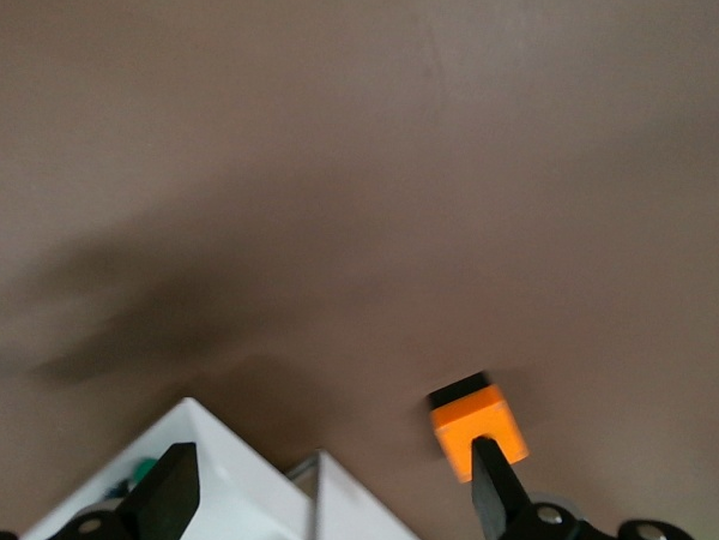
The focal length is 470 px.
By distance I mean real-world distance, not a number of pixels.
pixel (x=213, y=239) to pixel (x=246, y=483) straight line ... 9.1 in
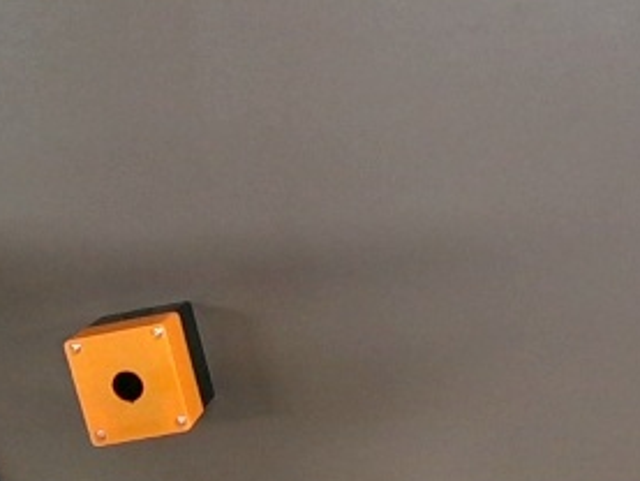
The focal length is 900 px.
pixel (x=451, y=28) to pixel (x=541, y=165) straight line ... 4.4 in
